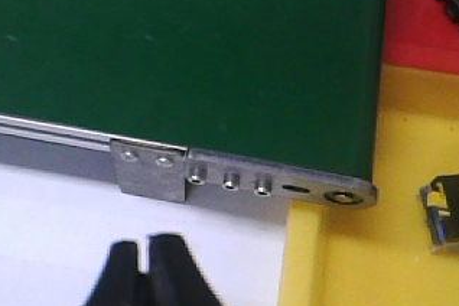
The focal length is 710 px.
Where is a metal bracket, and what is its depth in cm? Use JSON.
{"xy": [150, 168], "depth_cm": 32.4}
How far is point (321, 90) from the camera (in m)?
0.310
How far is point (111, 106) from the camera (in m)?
0.311
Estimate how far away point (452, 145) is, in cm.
36.9
